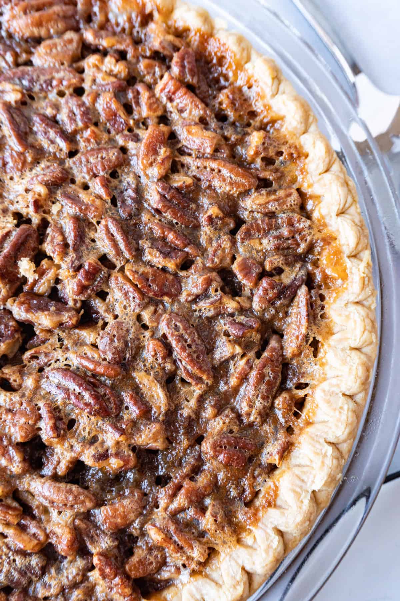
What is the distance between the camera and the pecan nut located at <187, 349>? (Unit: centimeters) About 21.9 cm
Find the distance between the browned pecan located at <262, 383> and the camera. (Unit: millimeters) About 223 mm
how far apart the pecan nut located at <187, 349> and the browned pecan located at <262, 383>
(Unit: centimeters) About 2.8 cm
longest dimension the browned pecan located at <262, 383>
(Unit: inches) About 1.2 in
